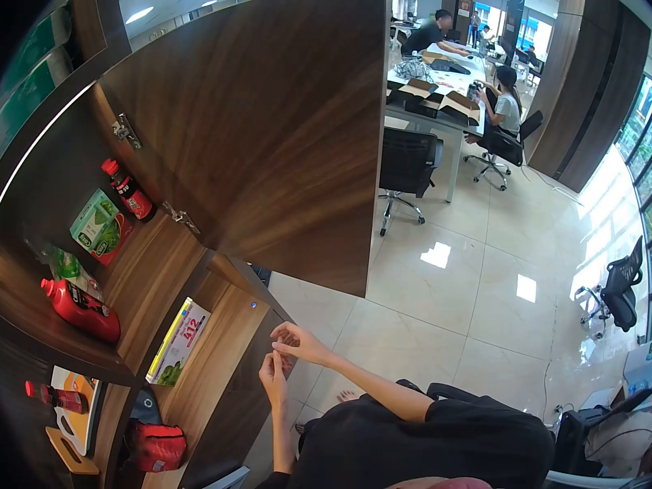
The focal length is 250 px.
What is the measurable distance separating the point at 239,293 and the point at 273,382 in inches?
20.29

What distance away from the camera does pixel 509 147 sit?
1.644m

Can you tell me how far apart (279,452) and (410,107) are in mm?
1927

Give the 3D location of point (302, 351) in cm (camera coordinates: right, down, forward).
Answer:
(-5.2, 22.0, 48.2)

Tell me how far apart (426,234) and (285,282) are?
1.163 m

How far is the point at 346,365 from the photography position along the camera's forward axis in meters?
0.456

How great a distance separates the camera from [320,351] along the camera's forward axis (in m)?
0.482

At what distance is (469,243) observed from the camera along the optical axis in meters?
1.814

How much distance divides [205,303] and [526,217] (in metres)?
2.628

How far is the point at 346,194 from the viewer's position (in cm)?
21.4

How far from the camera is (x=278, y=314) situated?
943 millimetres

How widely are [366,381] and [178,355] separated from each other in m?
0.696

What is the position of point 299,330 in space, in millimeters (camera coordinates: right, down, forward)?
(-59, 184, 515)

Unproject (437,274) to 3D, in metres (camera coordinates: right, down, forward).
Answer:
(0.829, 0.230, 1.724)

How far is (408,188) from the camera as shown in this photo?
138.9 centimetres

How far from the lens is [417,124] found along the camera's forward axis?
1689mm

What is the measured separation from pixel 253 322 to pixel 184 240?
1.454ft

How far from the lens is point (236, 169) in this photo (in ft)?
0.761
